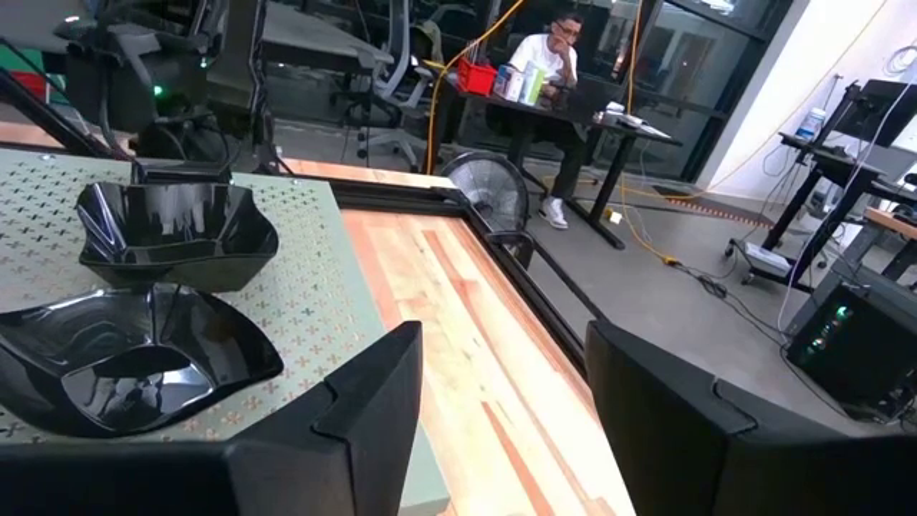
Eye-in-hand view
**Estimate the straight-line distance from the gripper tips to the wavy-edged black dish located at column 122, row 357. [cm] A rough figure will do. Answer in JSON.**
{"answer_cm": 19}

